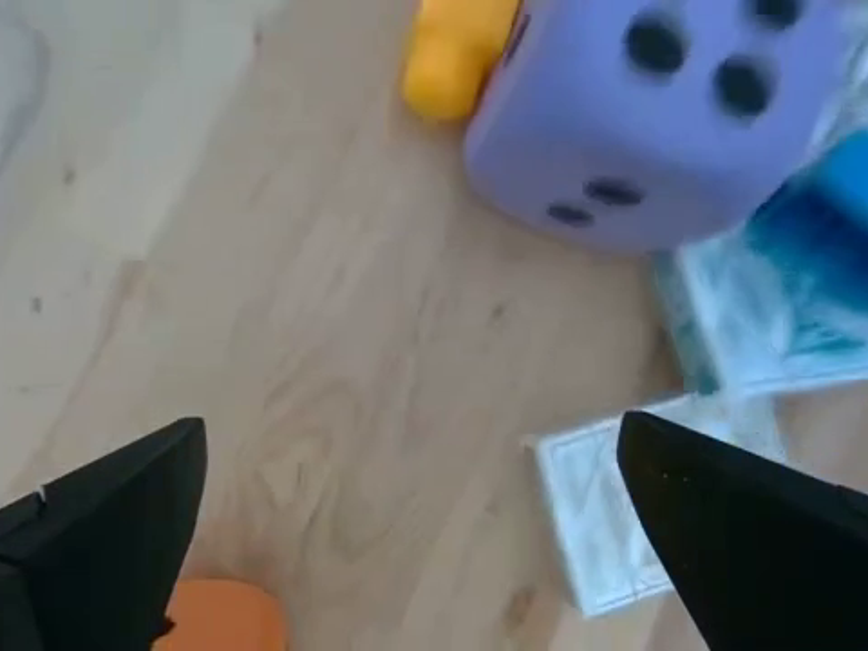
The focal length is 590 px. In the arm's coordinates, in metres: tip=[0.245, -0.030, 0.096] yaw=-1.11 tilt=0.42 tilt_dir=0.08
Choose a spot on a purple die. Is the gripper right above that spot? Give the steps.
Purple die: at (642, 127)
Where the gripper would land: (338, 395)
Gap right in the image ≈ 0.066 m
Gap up in the image ≈ 0.071 m
Image right, in the arm's axes = (cos(yaw), sin(yaw)) = (cos(-1.11), sin(-1.11)) = (0.445, -0.896)
Image up, in the arm's axes = (-sin(yaw), cos(yaw)) = (0.896, 0.445)
Move = gap right × image right + gap up × image up = 0.066 × (0.445, -0.896) + 0.071 × (0.896, 0.445) = (0.093, -0.028) m
New position = tip + move = (0.245, -0.030) + (0.093, -0.028) = (0.338, -0.058) m
Length of the move = √(0.093² + (-0.028)²) = 0.097 m
Lined up (within 0.02 m)? 0.097 ≥ 0.02, so no
